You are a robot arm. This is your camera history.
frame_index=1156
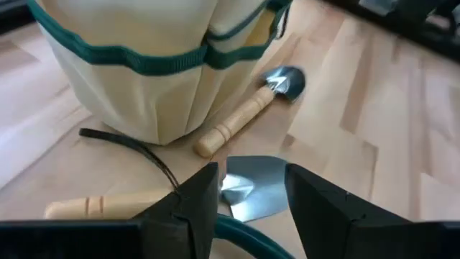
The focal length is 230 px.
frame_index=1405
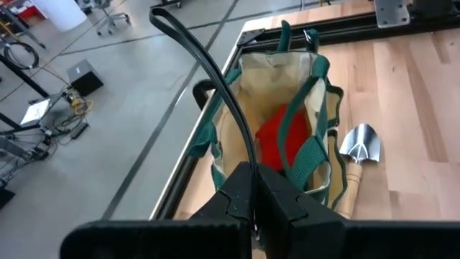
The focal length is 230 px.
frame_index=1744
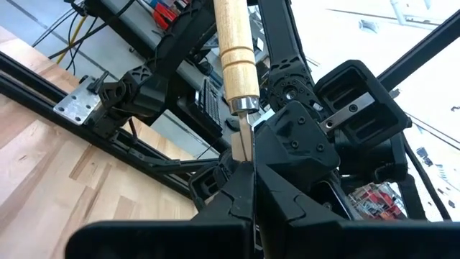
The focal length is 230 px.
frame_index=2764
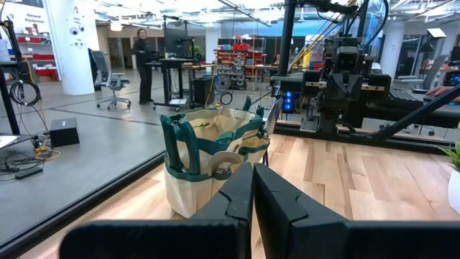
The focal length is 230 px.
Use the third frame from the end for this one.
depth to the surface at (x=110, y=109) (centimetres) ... 267
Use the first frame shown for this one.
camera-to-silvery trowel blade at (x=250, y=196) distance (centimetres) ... 18
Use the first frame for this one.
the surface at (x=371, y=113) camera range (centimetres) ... 27
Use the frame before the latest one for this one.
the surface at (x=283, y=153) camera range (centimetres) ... 18
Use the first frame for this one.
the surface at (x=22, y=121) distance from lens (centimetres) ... 18
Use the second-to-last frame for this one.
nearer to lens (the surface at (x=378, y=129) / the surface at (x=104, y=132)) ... surface at (x=378, y=129)
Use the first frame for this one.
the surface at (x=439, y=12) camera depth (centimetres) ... 39
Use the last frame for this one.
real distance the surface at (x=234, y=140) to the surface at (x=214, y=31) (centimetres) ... 475
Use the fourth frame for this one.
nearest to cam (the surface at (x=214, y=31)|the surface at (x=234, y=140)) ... surface at (x=234, y=140)
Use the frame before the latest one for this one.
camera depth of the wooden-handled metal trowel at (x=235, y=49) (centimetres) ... 11
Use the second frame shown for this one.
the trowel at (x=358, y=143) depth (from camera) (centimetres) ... 32
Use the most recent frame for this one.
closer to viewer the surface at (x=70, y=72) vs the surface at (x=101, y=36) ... surface at (x=70, y=72)
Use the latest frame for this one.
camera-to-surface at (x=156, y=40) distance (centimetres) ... 471
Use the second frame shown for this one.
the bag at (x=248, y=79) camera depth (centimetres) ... 31
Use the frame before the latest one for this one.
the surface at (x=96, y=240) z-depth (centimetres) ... 4
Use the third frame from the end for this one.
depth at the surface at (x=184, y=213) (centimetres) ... 35
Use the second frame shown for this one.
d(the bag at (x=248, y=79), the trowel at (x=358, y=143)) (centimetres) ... 17
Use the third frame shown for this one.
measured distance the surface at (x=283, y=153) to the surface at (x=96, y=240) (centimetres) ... 15
